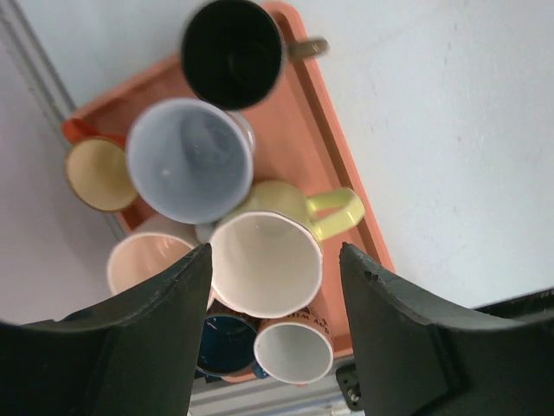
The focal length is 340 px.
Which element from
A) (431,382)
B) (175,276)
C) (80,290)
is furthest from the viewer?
(80,290)

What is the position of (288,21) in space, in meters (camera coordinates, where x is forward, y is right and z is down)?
(0.262, 0.007, -0.148)

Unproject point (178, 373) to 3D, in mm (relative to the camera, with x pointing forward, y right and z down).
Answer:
(100, -30, 48)

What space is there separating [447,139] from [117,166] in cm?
30.4

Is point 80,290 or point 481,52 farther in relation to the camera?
point 80,290

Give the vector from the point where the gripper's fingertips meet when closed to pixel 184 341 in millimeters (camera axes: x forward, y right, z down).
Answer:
(-42, -28, 24)

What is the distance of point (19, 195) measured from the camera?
1.067ft

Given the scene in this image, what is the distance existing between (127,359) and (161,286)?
0.098ft

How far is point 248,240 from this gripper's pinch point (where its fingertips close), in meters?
0.12

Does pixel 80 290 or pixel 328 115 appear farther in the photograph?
pixel 80 290

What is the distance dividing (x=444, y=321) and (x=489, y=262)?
357mm

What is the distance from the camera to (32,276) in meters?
0.31

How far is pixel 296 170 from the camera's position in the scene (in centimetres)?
32.3

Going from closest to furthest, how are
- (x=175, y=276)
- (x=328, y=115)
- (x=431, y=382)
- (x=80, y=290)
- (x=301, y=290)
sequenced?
(x=431, y=382) < (x=175, y=276) < (x=301, y=290) < (x=328, y=115) < (x=80, y=290)

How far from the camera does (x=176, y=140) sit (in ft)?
0.90

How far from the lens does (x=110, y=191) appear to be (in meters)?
0.29

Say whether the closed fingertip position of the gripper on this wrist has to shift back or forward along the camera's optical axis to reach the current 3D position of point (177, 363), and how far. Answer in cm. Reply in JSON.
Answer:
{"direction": "back", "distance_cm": 4.9}

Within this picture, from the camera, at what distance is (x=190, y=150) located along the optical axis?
29.4 cm

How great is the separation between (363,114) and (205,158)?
0.15m

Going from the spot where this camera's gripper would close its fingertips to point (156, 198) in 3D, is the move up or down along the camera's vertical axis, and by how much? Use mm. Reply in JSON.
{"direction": "up", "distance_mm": 26}

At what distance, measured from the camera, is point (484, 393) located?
5.2cm

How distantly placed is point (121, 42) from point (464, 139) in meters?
0.33

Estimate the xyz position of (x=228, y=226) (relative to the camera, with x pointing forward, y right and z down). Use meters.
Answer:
(0.236, -0.036, 0.011)

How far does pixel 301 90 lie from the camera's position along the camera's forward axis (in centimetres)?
29.8

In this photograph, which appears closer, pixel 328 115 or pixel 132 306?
pixel 132 306

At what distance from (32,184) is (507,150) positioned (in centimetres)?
47.3

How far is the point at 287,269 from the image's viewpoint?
25.3cm
